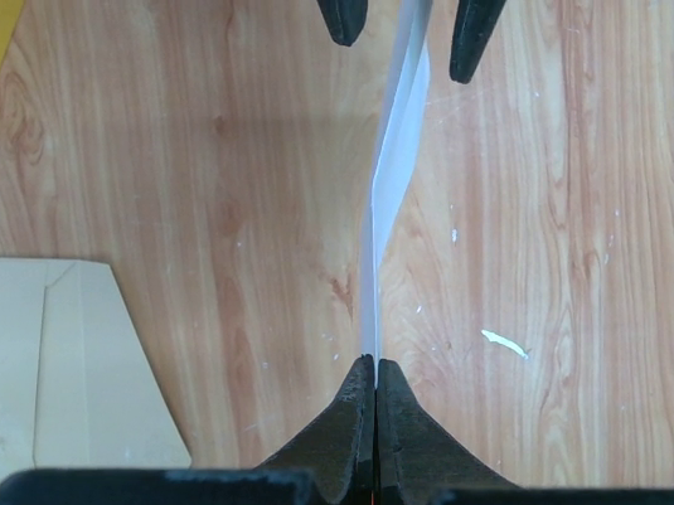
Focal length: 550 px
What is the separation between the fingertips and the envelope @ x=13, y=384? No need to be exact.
My estimate: 0.25 metres.
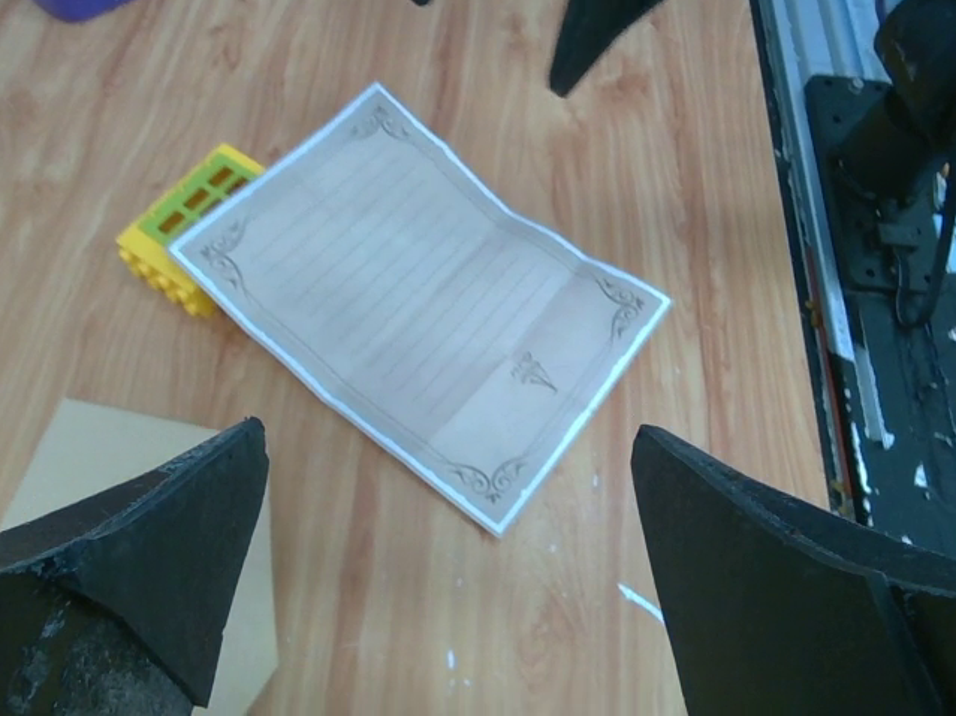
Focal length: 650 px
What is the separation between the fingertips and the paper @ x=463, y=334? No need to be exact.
My estimate: 0.26 metres.
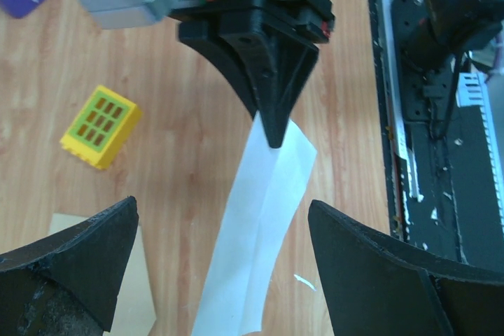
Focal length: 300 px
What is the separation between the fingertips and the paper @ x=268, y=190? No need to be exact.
My estimate: 0.10 metres.
